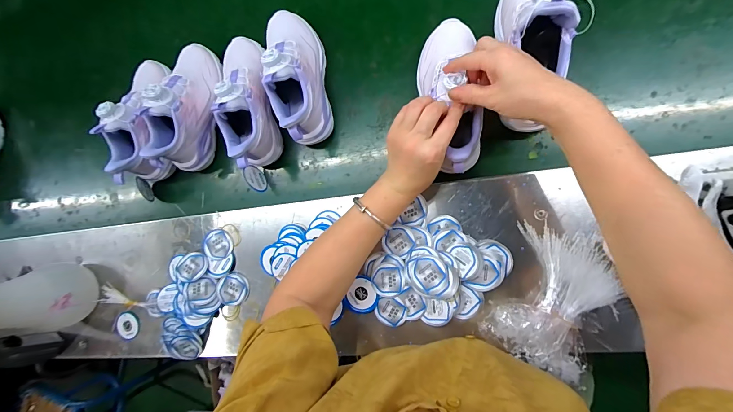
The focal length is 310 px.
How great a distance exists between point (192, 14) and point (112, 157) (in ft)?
0.949

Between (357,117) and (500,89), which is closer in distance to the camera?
(500,89)

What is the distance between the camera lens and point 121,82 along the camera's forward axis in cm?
63.9

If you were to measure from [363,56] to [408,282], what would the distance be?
13.96 inches

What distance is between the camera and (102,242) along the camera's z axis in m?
0.538

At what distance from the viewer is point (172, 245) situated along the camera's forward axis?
20.42 inches

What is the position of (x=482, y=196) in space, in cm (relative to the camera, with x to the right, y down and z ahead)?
(15.9, -1.3, 43.0)

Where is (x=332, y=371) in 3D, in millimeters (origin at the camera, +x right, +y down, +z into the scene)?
(-35, 173, 329)

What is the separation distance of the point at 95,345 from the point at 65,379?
2.067 feet

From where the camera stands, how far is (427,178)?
368 millimetres

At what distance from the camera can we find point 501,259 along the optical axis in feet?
1.332

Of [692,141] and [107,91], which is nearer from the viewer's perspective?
[692,141]

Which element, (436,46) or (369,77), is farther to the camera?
(369,77)

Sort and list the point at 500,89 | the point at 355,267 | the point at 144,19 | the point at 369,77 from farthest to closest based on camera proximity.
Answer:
the point at 144,19
the point at 369,77
the point at 355,267
the point at 500,89

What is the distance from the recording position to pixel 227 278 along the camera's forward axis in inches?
19.38

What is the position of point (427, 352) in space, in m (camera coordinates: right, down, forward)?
(0.068, 0.162, 0.346)

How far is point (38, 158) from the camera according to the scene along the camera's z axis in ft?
2.011

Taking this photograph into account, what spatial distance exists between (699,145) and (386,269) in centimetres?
43.4

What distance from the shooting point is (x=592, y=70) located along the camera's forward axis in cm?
42.5

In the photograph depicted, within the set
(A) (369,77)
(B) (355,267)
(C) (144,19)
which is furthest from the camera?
(C) (144,19)

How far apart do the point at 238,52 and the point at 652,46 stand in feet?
1.910

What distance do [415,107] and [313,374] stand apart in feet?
0.964

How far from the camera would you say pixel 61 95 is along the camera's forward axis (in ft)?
1.940
